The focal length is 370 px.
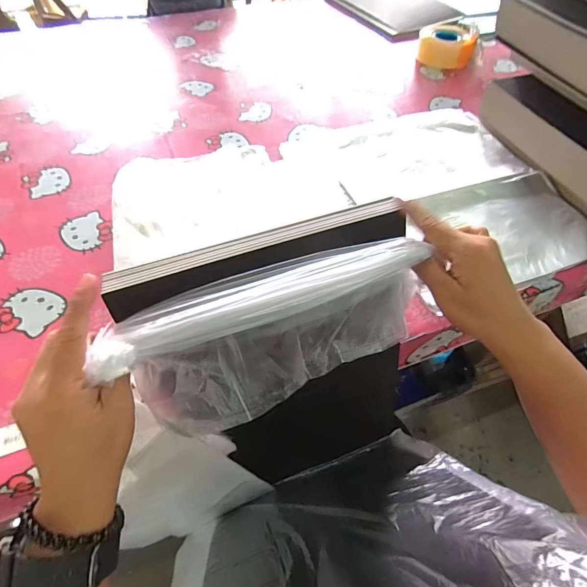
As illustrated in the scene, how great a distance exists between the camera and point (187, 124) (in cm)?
74.3

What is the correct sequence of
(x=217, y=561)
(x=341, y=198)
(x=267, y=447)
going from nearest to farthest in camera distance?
1. (x=217, y=561)
2. (x=341, y=198)
3. (x=267, y=447)

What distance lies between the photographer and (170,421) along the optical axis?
0.294m

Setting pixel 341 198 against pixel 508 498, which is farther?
pixel 341 198

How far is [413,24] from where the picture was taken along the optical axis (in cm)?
103.6

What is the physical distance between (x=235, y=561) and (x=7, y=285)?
45.5 centimetres

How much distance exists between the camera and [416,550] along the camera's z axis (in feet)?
0.884

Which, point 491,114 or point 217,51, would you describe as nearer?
point 491,114

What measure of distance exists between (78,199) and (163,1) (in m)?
1.193

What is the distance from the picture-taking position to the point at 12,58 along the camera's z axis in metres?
0.932

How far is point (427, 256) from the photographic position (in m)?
0.287

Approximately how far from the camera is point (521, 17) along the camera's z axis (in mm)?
569

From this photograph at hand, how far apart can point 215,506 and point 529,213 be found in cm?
61.4

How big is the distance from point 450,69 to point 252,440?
0.938 meters

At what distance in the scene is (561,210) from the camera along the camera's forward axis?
0.576 meters

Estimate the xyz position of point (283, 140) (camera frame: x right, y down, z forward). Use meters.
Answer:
(-0.018, -0.292, 0.706)

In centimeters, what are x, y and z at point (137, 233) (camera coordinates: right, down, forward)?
(-22.1, -8.6, 53.4)

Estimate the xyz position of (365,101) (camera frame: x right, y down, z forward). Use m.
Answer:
(0.158, -0.417, 0.794)

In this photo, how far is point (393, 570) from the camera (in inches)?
10.01

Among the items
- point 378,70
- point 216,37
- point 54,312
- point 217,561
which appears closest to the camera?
point 217,561

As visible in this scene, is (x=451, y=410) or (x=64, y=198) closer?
(x=64, y=198)

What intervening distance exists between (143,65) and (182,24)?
0.864ft

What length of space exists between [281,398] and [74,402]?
0.479 feet
